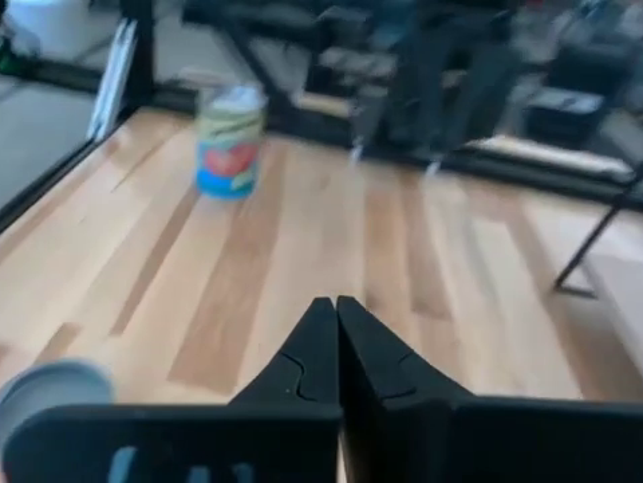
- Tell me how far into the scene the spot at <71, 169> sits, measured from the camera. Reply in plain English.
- 449 millimeters.
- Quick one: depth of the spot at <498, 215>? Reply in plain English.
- It's 556 millimeters away.
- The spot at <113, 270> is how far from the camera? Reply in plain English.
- 350 millimeters or so.
